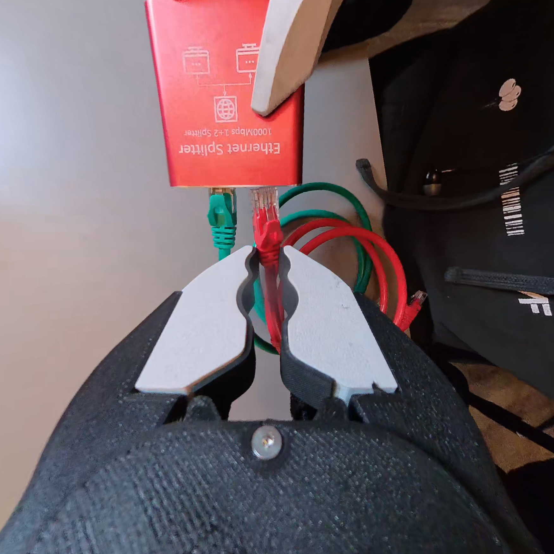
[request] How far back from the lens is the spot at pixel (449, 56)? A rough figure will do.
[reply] about 0.20 metres
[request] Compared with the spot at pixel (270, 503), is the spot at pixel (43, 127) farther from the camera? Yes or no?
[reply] yes
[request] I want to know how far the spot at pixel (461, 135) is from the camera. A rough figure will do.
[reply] about 0.19 metres
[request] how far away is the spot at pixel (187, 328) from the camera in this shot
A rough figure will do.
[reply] about 0.08 metres
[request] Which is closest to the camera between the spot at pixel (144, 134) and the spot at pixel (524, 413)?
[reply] the spot at pixel (144, 134)
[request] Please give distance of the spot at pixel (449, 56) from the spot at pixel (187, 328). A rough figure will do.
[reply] about 0.28 metres
